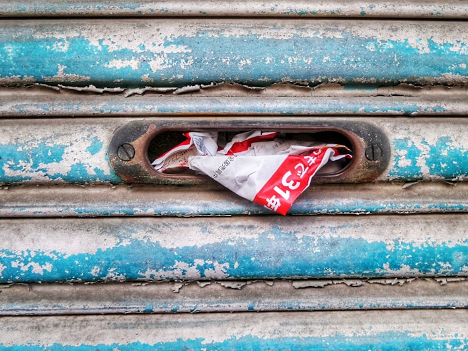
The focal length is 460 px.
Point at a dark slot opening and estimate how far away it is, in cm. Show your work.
Pixel: (226, 137)
Endpoints: (147, 149), (351, 145)
Apparent span = √((351 − 147)² + (149 − 145)²) = 204 px
Actual span ≈ 16.6 cm
Depth = focal length × actual span ÷ apparent span = 460 × 16.6 ÷ 204 = 37.4 cm
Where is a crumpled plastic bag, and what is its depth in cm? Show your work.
Pixel: (254, 164)
Endpoints: (155, 160), (340, 168)
Apparent span = √((340 − 155)² + (168 − 160)²) = 185 px
Actual span ≈ 13.9 cm
Depth = focal length × actual span ÷ apparent span = 460 × 13.9 ÷ 185 = 34.6 cm
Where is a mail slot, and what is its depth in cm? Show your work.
Pixel: (165, 131)
Endpoints: (108, 147), (389, 143)
Apparent span = √((389 − 108)² + (147 − 143)²) = 281 px
Actual span ≈ 21.6 cm
Depth = focal length × actual span ÷ apparent span = 460 × 21.6 ÷ 281 = 35.4 cm
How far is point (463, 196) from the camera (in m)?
0.364
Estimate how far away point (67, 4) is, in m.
0.348
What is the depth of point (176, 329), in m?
0.359
